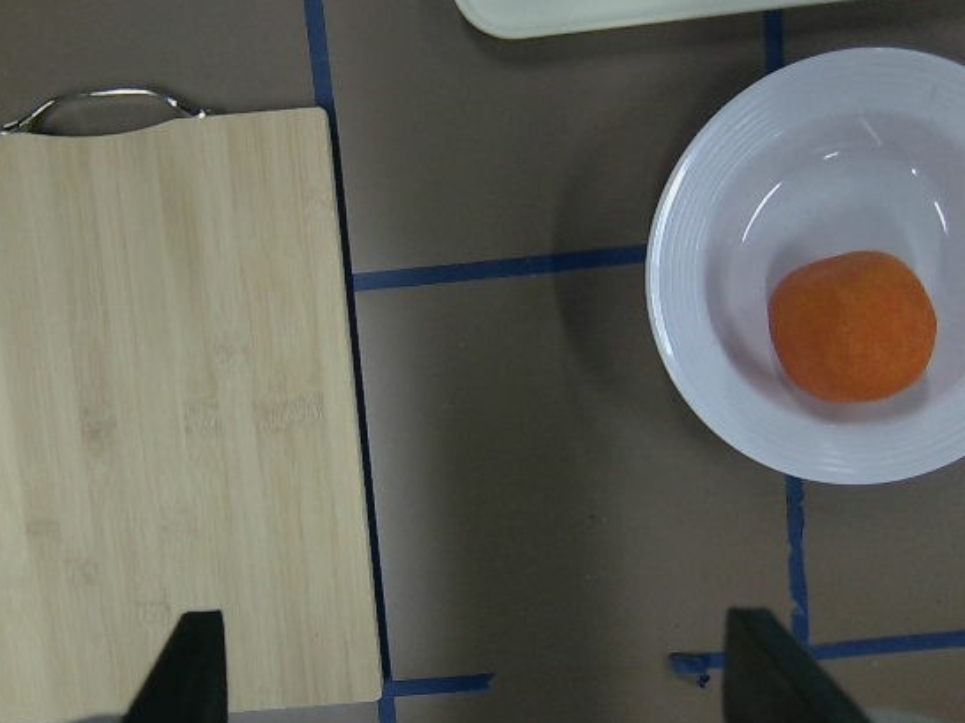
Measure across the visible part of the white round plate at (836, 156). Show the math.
Actual size ≈ 21.3 cm
Edges: (805, 60), (805, 478)
Apparent size = 478 − 60 = 418 px
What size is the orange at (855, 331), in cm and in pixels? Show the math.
Actual size ≈ 7.2 cm
Edges: (831, 258), (878, 399)
Apparent size = √((878 − 831)² + (399 − 258)²) = 149 px
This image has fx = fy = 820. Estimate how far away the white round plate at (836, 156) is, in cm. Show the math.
Distance = focal length × actual size ÷ apparent size = 820 × 21.3 ÷ 418 = 41.8 cm
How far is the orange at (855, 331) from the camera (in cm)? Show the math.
Distance = focal length × actual size ÷ apparent size = 820 × 7.2 ÷ 149 = 39.6 cm
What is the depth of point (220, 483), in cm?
45.8
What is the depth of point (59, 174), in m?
0.440
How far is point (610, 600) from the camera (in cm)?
47.3
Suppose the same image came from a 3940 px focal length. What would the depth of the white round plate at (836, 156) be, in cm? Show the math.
Distance = focal length × actual size ÷ apparent size = 3940 × 21.3 ÷ 418 = 200.8 cm
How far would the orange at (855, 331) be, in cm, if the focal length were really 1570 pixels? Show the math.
Distance = focal length × actual size ÷ apparent size = 1570 × 7.2 ÷ 149 = 75.9 cm
